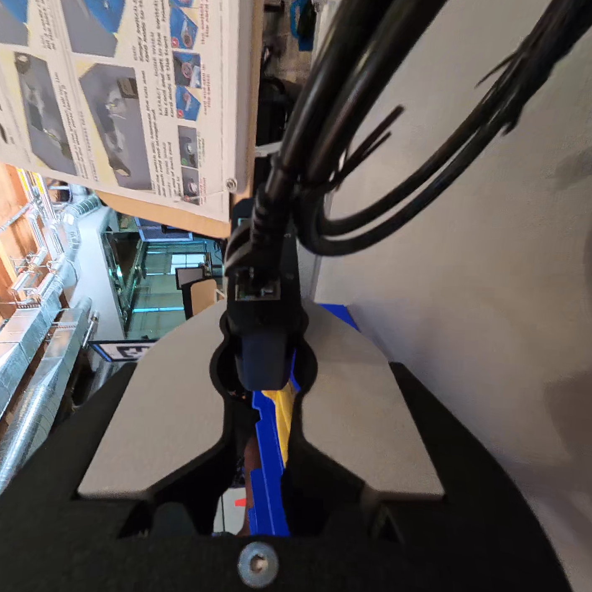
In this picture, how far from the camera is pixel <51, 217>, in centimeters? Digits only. 447.6
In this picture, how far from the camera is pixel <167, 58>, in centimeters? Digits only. 34.4
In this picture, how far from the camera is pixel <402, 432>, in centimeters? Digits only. 7.3
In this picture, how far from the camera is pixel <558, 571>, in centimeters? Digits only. 5.1
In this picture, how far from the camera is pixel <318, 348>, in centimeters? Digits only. 9.9
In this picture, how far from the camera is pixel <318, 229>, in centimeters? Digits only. 8.6
